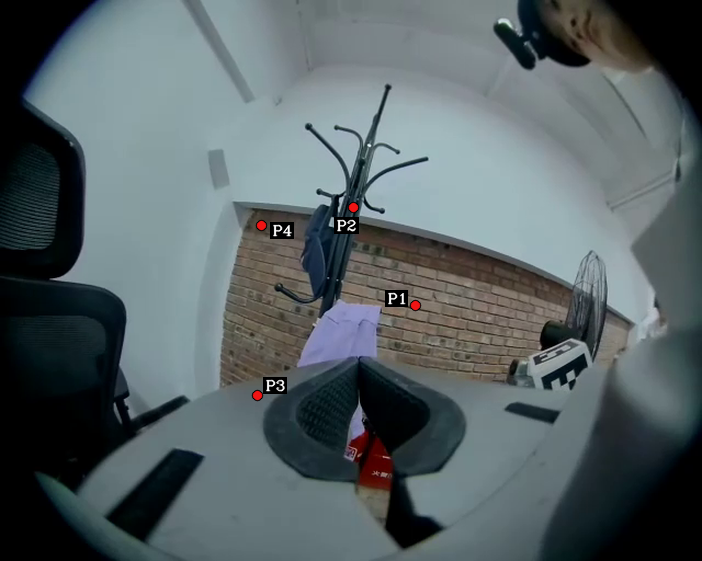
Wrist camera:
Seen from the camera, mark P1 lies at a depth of 32.1 inches.
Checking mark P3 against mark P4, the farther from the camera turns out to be mark P4.
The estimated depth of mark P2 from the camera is 17.3 inches.
